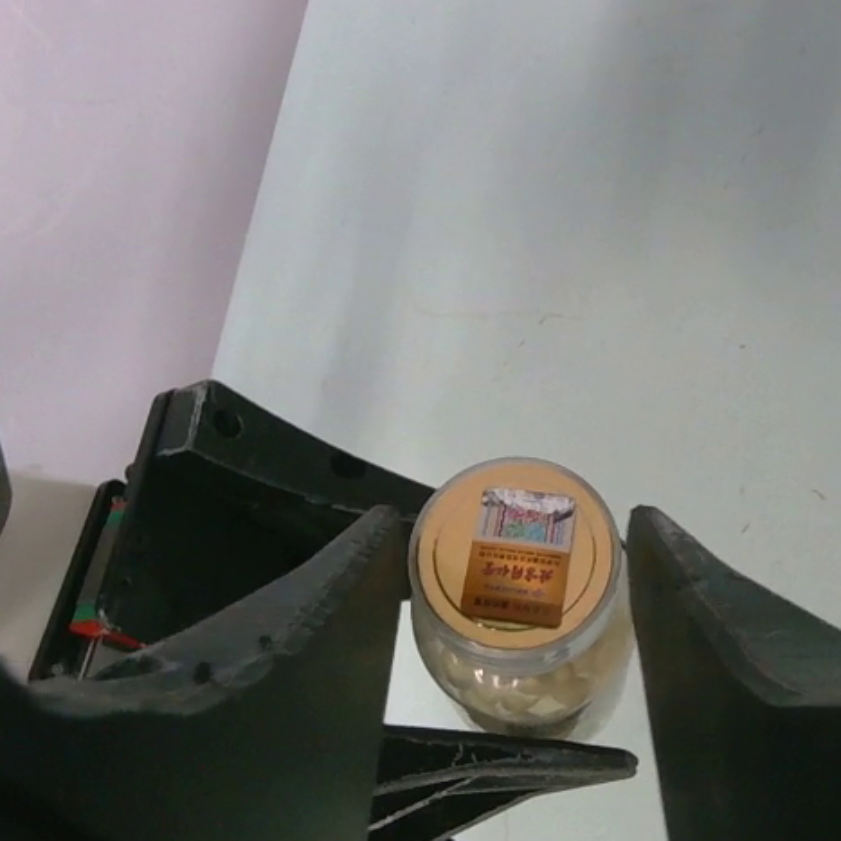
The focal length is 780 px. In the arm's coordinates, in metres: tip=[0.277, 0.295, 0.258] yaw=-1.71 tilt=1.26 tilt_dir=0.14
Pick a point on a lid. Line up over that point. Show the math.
Lid: at (517, 550)
Going straight down, the gripper lands at: (515, 524)
Gap right in the picture ~ 0.003 m
Gap up in the picture ~ -0.006 m
Picture right, in the arm's axes = (cos(yaw), sin(yaw)) = (cos(-1.71), sin(-1.71)) = (-0.139, -0.990)
Picture up, in the arm's axes = (-sin(yaw), cos(yaw)) = (0.990, -0.139)
Move = gap right * picture right + gap up * picture up = 0.003 * (-0.139, -0.990) + (-0.006) * (0.990, -0.139) = (-0.006, -0.002) m
New position = tip + move = (0.277, 0.295) + (-0.006, -0.002) = (0.271, 0.293) m
Length of the move = sqrt((-0.006)**2 + (-0.002)**2) = 0.006 m
Already lined up (within 0.02 m)? 0.006 < 0.02, so yes
